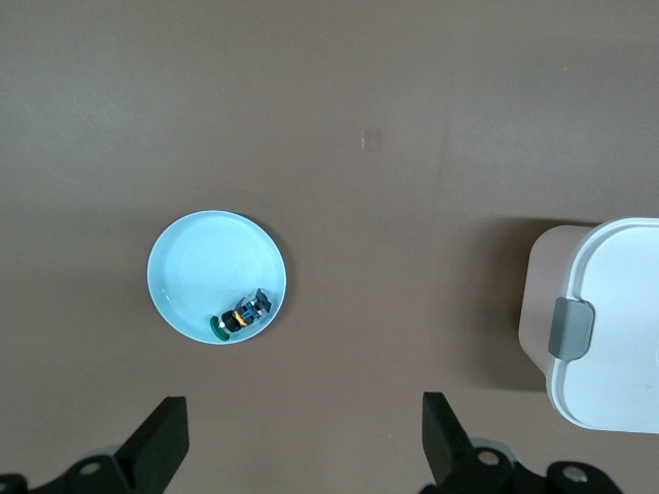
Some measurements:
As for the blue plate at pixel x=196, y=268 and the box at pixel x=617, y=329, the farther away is the blue plate.
